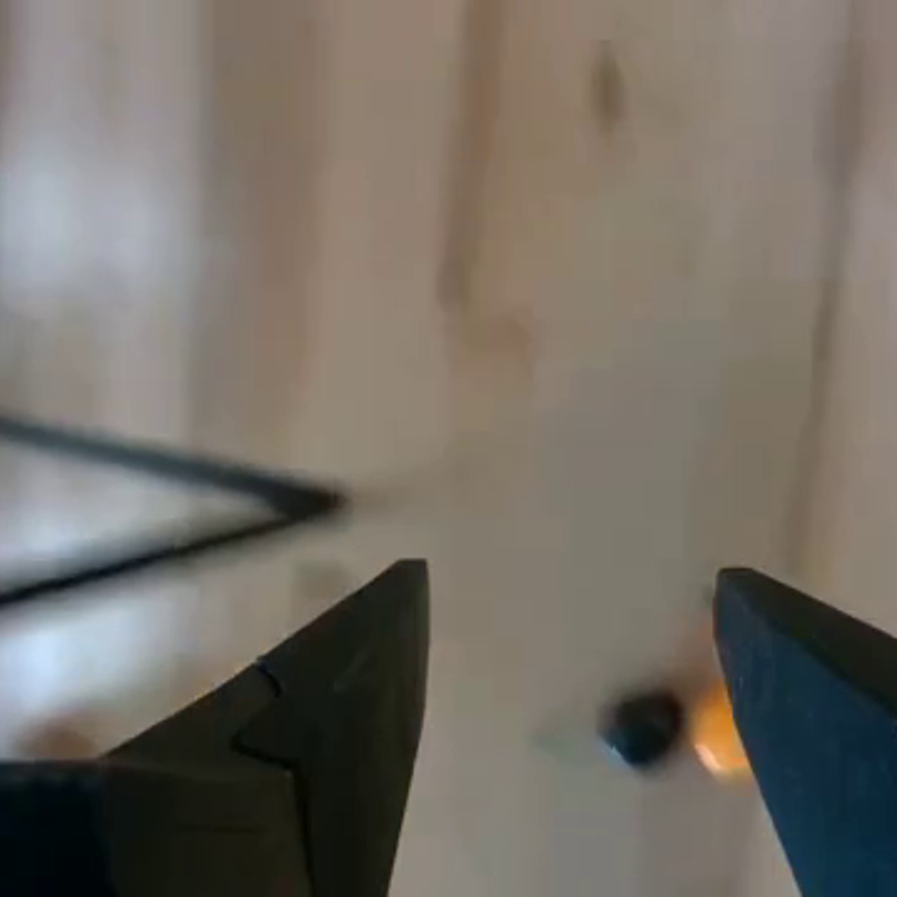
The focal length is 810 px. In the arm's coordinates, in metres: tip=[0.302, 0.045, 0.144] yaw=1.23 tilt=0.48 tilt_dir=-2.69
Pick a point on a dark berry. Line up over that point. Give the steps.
Dark berry: at (644, 731)
Spot straight below the gripper: (698, 511)
Error right in the picture: about -0.014 m
Error up in the picture: about -0.064 m
Picture right, in the arm's axes = (cos(yaw), sin(yaw)) = (cos(1.23), sin(1.23)) = (0.334, 0.942)
Picture up, in the arm's axes = (-sin(yaw), cos(yaw)) = (-0.942, 0.334)
Move = error right * picture right + error up * picture up = -0.014 * (0.334, 0.942) + (-0.064) * (-0.942, 0.334) = (0.056, -0.035) m
Goal = tip + move = (0.302, 0.045) + (0.056, -0.035) = (0.358, 0.010) m
Distance to move = sqrt(0.056^2 + (-0.035)^2) = 0.066 m
Lined up before moving (within 0.02 m)? 0.066 >= 0.02, so no
